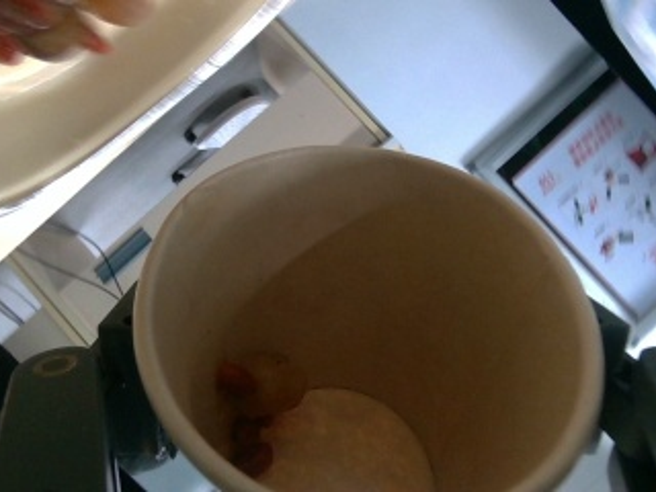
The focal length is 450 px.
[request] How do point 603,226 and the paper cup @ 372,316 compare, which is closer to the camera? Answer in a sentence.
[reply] Point 603,226 and the paper cup @ 372,316 differ in depth, and the closer of them is the paper cup @ 372,316.
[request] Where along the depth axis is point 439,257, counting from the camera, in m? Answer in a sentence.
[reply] Relative to the camera, point 439,257 sits at a depth of 0.1 m.
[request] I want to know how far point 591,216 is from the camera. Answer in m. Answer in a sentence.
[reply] From the viewpoint of this photo, point 591,216 is 1.5 m away.
